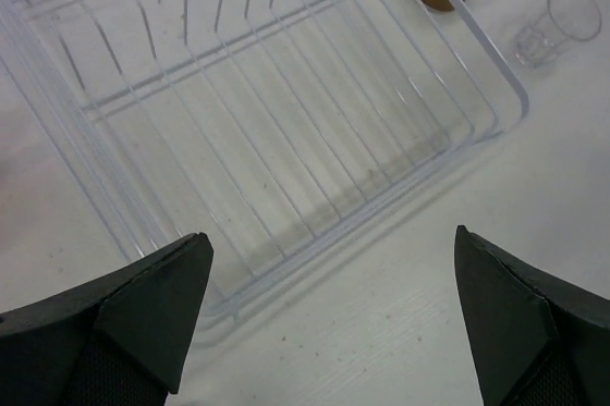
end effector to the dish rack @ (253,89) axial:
10 in
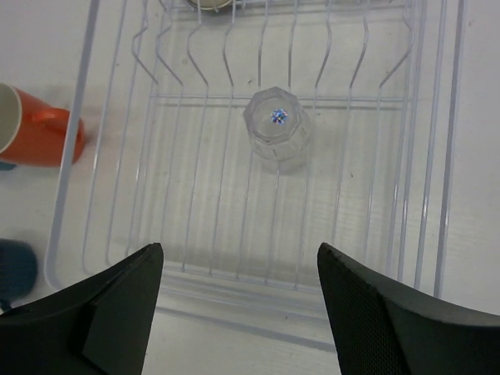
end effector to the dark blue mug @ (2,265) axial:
4 in
